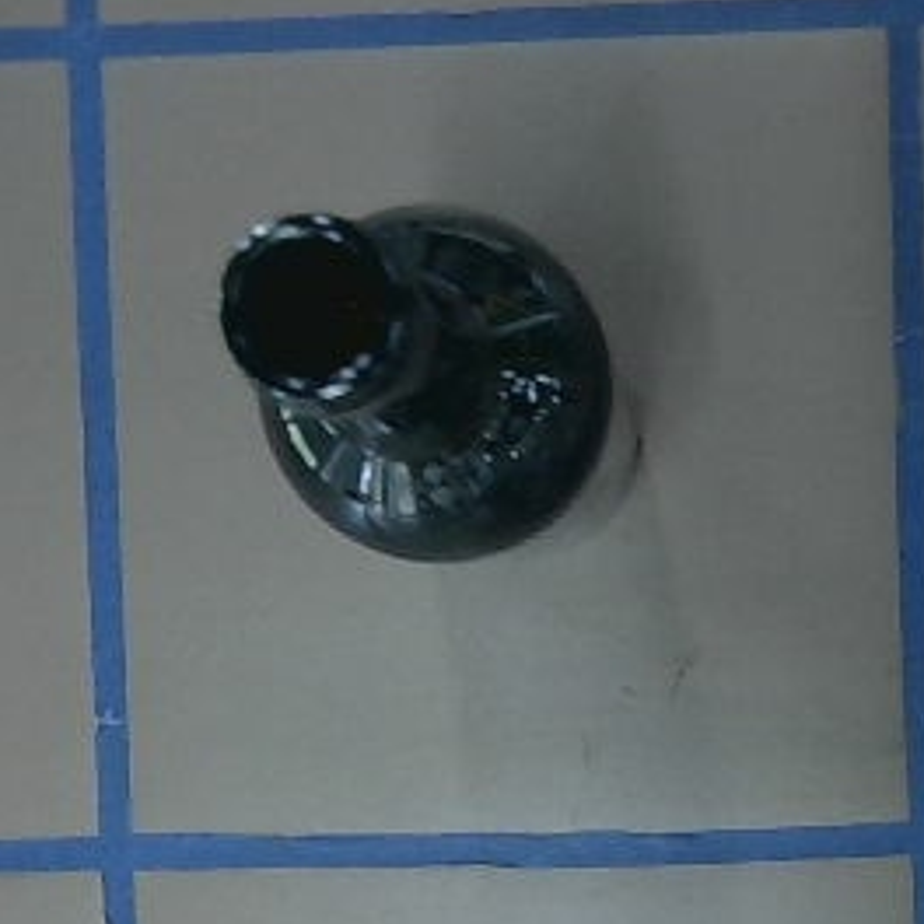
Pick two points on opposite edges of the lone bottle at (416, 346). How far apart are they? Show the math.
Actual size ≈ 7.0 cm
Edge pixels: (408, 208), (429, 561)
Size in the image = √((429 − 408)² + (561 − 208)²) = 354 px
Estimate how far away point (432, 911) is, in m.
0.481
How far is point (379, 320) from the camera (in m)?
0.225
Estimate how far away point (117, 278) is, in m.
0.475
